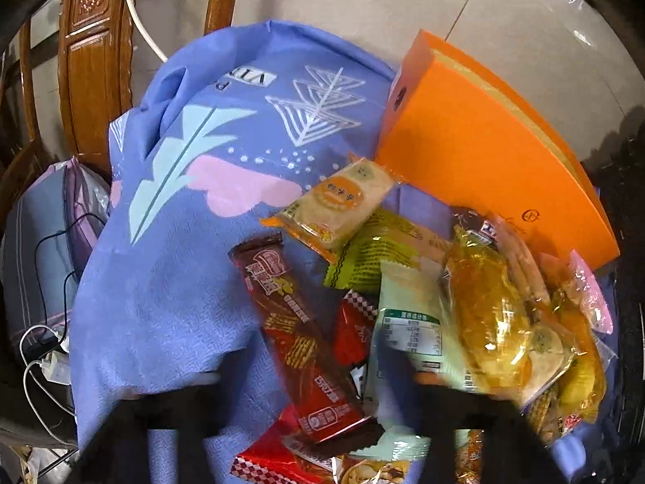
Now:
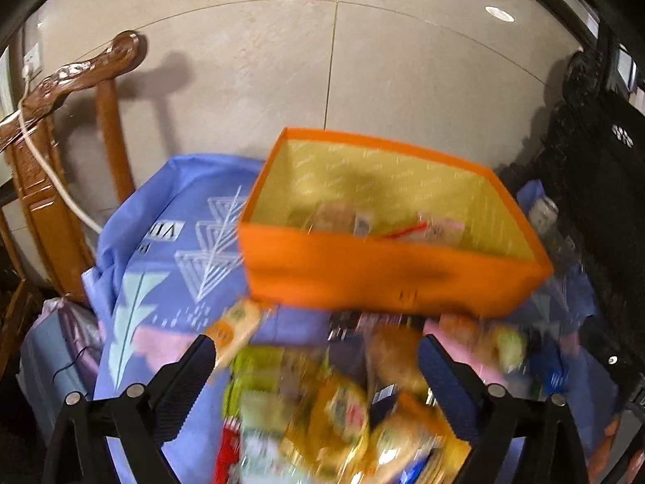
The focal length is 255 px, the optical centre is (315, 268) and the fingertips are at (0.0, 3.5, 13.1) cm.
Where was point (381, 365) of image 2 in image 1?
[524, 266]
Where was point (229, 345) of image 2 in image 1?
[357, 205]
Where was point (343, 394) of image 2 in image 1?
[510, 274]
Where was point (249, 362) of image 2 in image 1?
[379, 231]
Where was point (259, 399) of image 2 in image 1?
[403, 274]
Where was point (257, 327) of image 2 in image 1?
[387, 194]
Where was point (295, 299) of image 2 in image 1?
[423, 179]
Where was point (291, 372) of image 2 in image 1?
[429, 252]
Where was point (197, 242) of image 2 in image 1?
[296, 94]
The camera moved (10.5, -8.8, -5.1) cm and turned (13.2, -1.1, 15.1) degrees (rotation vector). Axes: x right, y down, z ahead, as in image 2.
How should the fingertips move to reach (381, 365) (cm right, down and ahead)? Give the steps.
In image 1: (524, 266)
Lens distortion: too large to triangulate
Depth ≈ 19.5 cm
Right of the camera ≈ 5.4 cm
Down from the camera ≈ 8.0 cm
Offset = (right, down, depth) - fingertips = (5.4, 8.0, 19.5) - (0.0, 3.5, 13.1) = (5.4, 4.5, 6.4) cm
Between the fingers? no
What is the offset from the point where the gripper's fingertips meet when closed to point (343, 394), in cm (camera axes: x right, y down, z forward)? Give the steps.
In image 1: (510, 274)
Lens distortion: too large to triangulate
Depth ≈ 16.6 cm
Right of the camera ≈ 2.0 cm
Down from the camera ≈ 9.1 cm
Offset = (right, down, depth) - fingertips = (2.0, 9.1, 16.6) - (0.0, 3.5, 13.1) = (2.0, 5.6, 3.5) cm
Between the fingers? no
